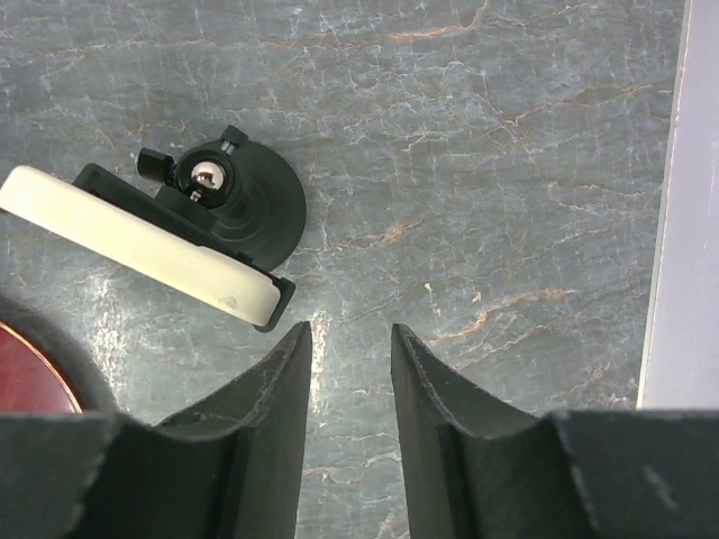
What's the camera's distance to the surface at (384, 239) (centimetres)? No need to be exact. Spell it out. thirty-eight centimetres
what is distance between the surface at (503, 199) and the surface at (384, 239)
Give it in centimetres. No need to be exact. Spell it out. twelve centimetres
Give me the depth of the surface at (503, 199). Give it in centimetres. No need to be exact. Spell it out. forty centimetres
